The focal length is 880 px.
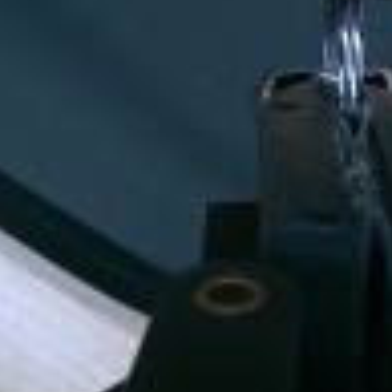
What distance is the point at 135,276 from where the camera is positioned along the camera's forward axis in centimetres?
29.8

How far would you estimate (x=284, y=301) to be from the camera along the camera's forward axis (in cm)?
7.5

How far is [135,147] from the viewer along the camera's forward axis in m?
0.299

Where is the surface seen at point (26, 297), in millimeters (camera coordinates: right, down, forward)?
(-56, 33, 305)

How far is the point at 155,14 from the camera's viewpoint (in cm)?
29.6

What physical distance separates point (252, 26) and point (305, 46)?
19 mm

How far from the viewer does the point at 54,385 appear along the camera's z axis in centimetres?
30.5

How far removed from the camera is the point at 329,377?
0.273 feet

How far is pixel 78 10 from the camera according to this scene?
0.981 ft

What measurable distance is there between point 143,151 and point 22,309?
67 mm

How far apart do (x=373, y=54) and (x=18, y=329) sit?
151 mm

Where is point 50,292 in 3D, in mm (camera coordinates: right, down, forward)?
(-48, 32, 304)

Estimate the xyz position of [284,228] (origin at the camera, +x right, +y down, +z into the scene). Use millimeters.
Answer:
(8, 3, 81)

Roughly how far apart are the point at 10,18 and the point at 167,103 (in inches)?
2.41

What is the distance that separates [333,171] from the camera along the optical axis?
9.1 cm

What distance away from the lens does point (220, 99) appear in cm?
29.5
